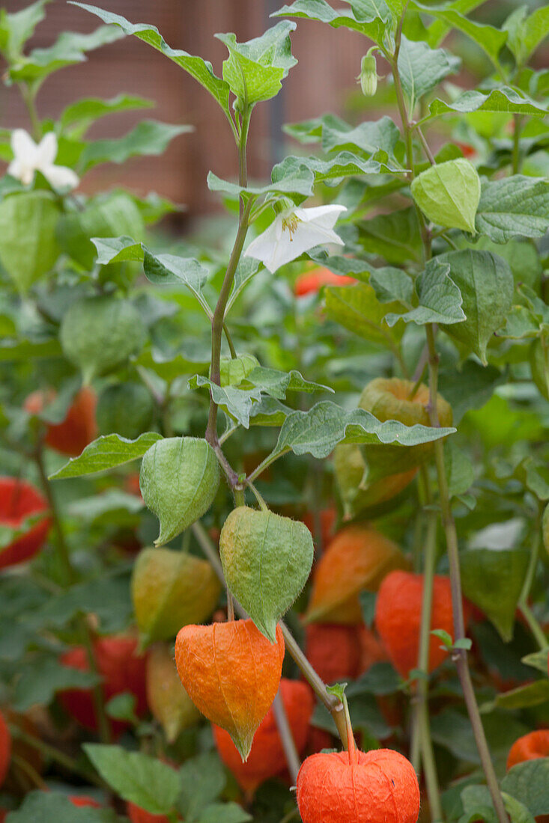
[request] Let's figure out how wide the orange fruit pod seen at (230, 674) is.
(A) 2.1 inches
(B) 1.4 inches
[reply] (B) 1.4 inches
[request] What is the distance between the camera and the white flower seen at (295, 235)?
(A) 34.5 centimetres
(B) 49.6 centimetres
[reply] (B) 49.6 centimetres
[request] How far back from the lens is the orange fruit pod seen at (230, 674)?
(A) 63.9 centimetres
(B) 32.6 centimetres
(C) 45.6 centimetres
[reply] (C) 45.6 centimetres
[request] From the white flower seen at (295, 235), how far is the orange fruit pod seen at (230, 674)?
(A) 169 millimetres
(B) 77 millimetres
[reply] (A) 169 millimetres
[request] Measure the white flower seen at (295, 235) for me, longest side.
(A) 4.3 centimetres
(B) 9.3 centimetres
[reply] (A) 4.3 centimetres
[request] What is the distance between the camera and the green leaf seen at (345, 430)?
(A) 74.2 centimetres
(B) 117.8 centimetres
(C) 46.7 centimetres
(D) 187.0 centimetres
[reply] (C) 46.7 centimetres
